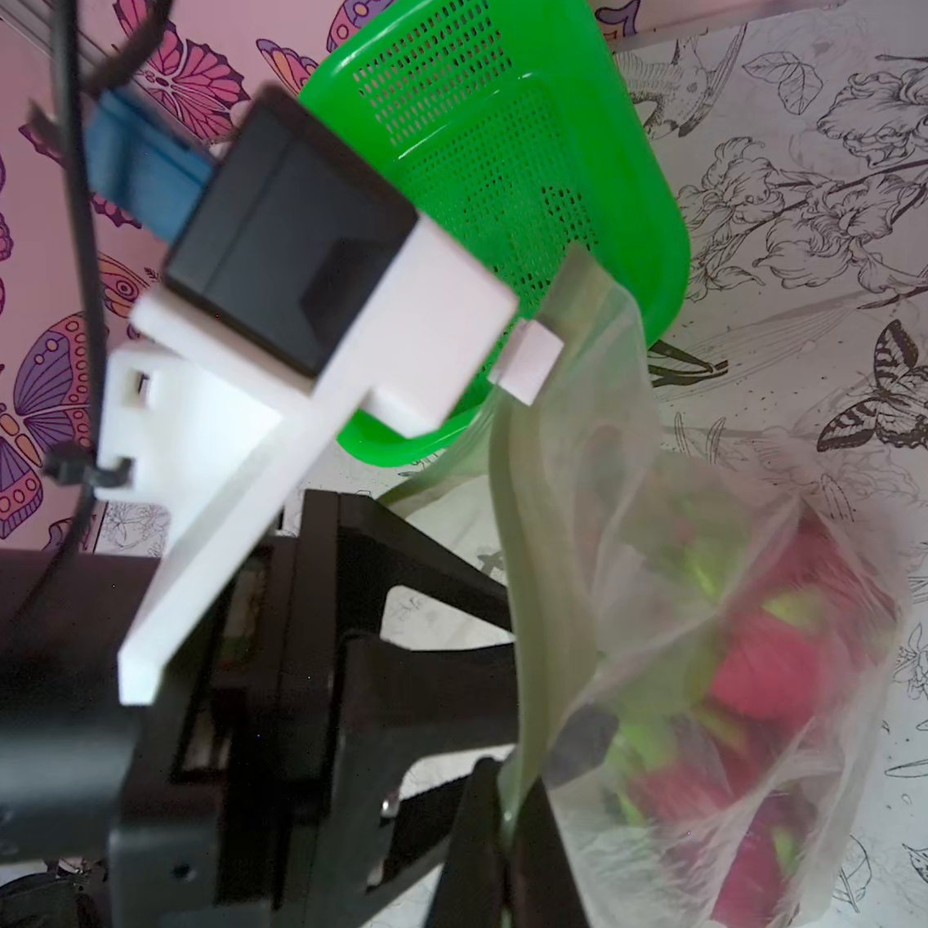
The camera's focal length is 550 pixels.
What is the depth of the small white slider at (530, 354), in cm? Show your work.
Real size ≈ 1.6 cm
Edges: (508, 394), (546, 327)
Size in pixels = √((546 - 508)² + (394 - 327)²) = 77 px
Depth = focal length · real size / size in pixels = 550 · 1.6 / 77 = 11.4 cm
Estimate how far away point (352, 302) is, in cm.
8.2
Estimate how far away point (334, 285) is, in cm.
8.0
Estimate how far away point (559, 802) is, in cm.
14.2
